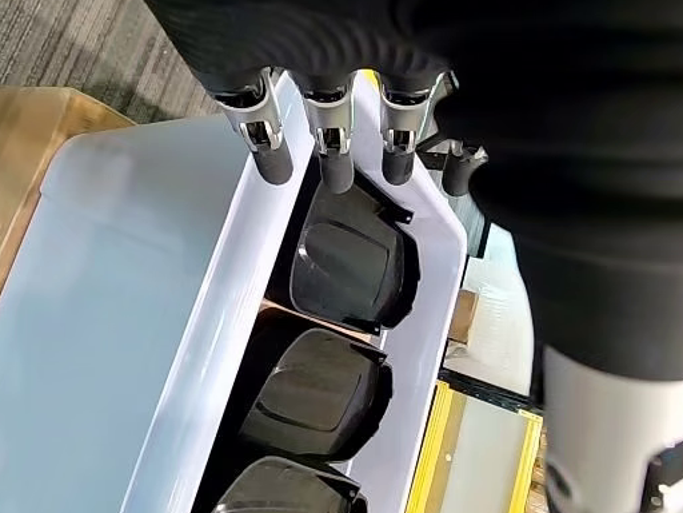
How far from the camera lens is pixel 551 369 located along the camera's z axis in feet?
0.215

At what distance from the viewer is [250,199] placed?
189 mm

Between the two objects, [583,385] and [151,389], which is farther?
[151,389]

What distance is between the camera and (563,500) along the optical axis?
0.237 ft

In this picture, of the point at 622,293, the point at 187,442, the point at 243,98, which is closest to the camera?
the point at 622,293

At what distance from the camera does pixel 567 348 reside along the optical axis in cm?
6.1

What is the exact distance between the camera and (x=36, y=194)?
340 millimetres

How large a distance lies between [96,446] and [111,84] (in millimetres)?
440

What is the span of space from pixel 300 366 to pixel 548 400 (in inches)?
11.63

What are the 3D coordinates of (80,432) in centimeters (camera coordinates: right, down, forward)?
(-14.3, 9.7, 23.5)

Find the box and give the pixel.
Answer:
[195,385]

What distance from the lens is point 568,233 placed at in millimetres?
52

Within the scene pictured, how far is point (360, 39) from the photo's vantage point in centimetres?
7.9

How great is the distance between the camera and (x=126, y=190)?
0.908 feet

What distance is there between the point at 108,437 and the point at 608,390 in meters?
0.237

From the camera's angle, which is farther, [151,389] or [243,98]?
[151,389]

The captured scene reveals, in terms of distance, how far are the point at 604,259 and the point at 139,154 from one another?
293 mm

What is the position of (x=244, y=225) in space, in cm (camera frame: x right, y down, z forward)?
(-4.3, -1.4, 18.8)
